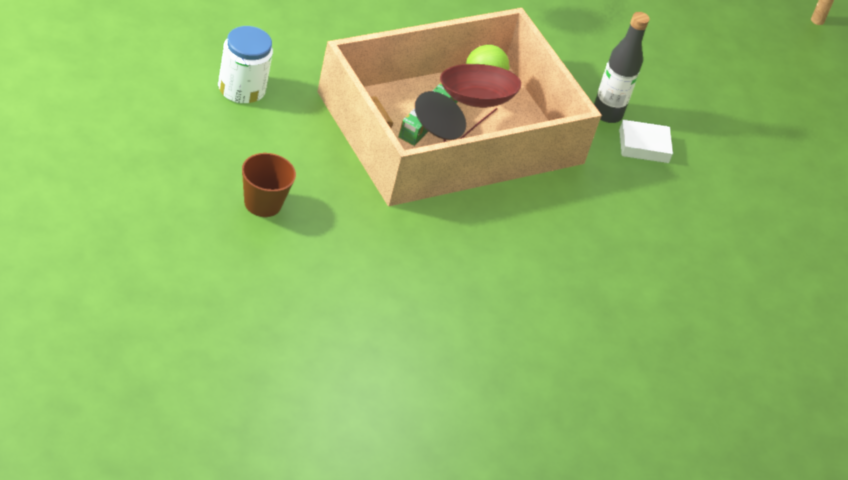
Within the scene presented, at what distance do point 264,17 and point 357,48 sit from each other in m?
0.258

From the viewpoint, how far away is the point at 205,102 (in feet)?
11.221

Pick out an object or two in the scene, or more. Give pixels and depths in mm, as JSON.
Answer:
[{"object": "bowl", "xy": [480, 84], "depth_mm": 3468}, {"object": "cup", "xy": [266, 183], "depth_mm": 3283}]

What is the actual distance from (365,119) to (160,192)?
0.376 metres

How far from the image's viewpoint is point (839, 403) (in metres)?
3.210

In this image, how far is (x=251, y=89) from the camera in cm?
340.9

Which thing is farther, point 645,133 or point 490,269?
point 645,133

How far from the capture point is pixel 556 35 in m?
3.743

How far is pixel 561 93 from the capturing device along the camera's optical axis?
349.9 cm

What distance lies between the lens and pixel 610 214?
11.224 ft

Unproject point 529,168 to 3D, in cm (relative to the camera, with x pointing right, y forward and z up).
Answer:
(18.7, 343.4, 12.7)

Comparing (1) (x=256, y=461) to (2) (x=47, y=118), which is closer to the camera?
(1) (x=256, y=461)

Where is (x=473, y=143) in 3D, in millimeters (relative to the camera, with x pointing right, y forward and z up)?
(85, 3307, 165)

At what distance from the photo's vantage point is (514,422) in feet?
9.994

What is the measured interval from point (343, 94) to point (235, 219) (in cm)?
32.5

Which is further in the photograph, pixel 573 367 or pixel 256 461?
pixel 573 367

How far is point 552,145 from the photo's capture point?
3415 mm

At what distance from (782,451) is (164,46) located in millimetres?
1312
